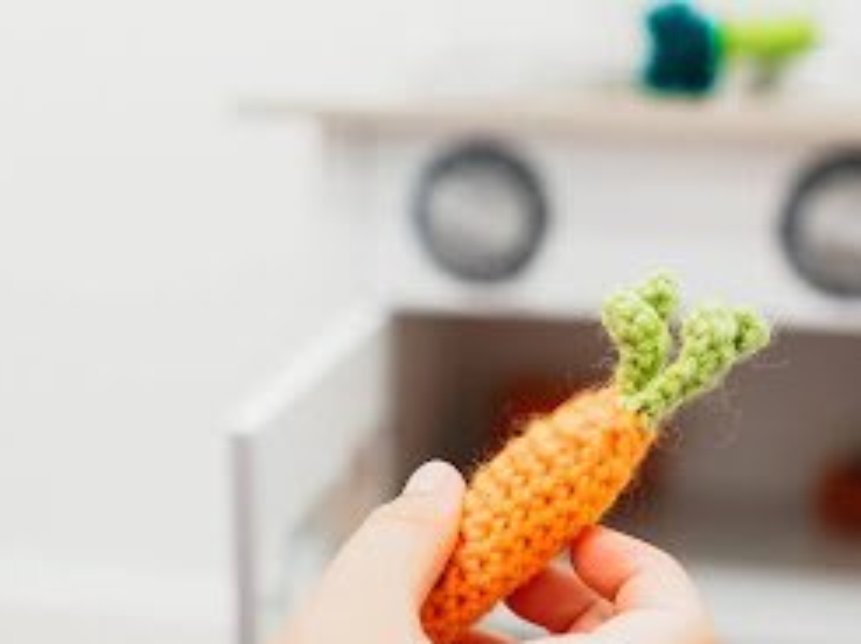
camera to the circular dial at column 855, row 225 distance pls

About 47.6 in.

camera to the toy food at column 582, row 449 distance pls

About 25.4 in.

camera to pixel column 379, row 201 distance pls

About 49.6 in.

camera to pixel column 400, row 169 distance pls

About 49.3 in.

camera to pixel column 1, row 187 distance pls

About 67.1 in.

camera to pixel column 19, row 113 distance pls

About 66.3 in.

